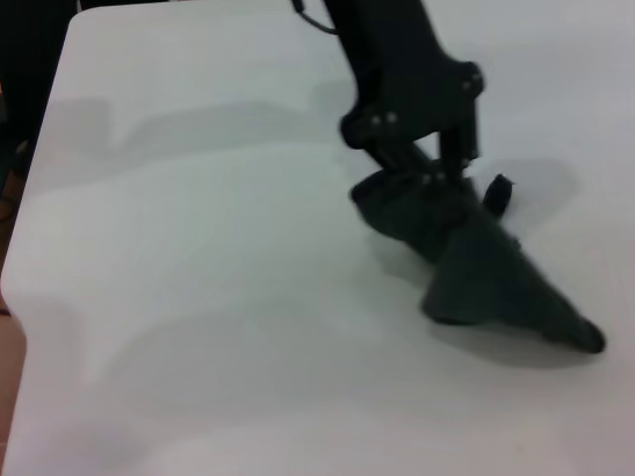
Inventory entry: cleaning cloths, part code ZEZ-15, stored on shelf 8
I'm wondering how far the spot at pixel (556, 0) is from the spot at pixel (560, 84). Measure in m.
0.166 m
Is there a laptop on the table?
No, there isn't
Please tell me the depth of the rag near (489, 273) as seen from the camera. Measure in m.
0.350 m
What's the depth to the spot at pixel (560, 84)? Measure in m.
0.589 m
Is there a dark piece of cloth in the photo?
Yes, there is
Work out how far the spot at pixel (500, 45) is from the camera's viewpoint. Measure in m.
0.639 m
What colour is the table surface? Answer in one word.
White
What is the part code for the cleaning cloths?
ZEZ-15
